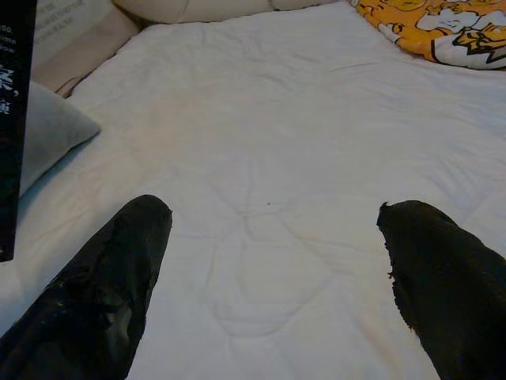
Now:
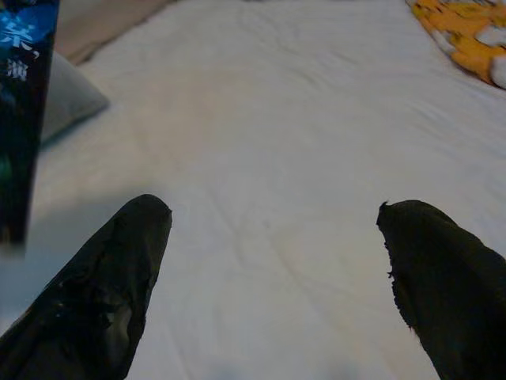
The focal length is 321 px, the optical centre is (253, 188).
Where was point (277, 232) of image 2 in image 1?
[276, 208]
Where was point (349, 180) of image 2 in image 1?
[329, 157]
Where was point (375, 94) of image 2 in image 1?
[339, 85]
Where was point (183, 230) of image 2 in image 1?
[193, 221]
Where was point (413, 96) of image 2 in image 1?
[372, 82]
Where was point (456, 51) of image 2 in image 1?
[402, 39]
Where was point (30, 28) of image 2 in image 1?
moved
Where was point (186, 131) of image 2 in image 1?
[178, 141]
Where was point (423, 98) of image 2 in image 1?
[381, 82]
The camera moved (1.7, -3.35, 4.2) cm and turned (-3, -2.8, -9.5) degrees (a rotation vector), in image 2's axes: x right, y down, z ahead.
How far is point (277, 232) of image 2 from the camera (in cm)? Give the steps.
In image 1: (276, 208)
Lens distortion: small
With the camera's turn undone = (276, 208) rotated by (3, 2.8, 9.5) degrees = (289, 196)
Shift in y = 196 − 232 = -36 px
Pixels from centre = 196 − 188 = 8 px
Depth = (focal length × move down − pixels from centre × move ahead) / shift = (321 × (-3.35) − 8 × 4.2) / (-36) = (-1075.35 − 33.6) / (-36) = -1108.95 / (-36) = 30.8 cm
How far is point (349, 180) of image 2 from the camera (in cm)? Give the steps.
In image 1: (329, 157)
Lens distortion: small
With the camera's turn undone = (329, 157) rotated by (3, 2.8, 9.5) degrees = (352, 154)
Shift in y = 154 − 180 = -26 px
Pixels from centre = 154 − 188 = -34 px
Depth = (focal length × move down − pixels from centre × move ahead) / shift = (321 × (-3.35) − (-34) × 4.2) / (-26) = (-1075.35 − (-142.8)) / (-26) = -932.55 / (-26) = 35.9 cm
